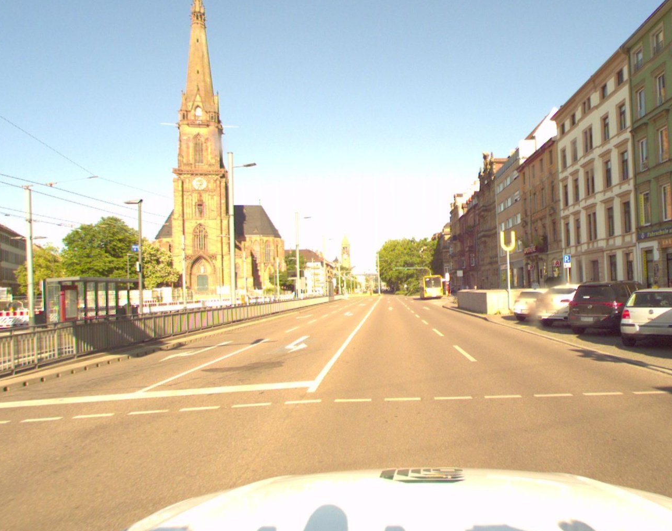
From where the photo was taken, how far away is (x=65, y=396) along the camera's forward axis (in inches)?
373

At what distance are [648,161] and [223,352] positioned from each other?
2799 cm

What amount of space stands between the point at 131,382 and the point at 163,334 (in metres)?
8.80

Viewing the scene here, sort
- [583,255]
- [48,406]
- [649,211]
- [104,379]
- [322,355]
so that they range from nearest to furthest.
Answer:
1. [48,406]
2. [104,379]
3. [322,355]
4. [649,211]
5. [583,255]

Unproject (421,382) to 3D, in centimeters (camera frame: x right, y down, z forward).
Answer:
(140, 185, 791)

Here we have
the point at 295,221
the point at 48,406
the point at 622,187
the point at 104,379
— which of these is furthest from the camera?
the point at 295,221

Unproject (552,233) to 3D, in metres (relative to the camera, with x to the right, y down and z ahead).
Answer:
(21.40, -3.09, 47.00)

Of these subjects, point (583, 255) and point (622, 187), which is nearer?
point (622, 187)

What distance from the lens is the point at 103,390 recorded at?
957 cm

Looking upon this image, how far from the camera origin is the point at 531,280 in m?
53.9

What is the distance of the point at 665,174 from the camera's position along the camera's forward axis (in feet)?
88.1

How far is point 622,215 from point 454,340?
2525cm

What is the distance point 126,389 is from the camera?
9.64 meters

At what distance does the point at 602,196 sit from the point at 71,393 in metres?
36.8

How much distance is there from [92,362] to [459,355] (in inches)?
361

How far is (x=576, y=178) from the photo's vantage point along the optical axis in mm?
40913

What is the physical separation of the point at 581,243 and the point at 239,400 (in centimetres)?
3928

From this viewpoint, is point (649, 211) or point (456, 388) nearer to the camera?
point (456, 388)

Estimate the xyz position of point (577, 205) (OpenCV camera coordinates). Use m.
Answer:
(20.72, -5.07, 40.46)

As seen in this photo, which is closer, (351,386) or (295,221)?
(351,386)

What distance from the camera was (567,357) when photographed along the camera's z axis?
10163mm

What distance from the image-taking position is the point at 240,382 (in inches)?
360

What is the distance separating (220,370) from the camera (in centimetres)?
1093
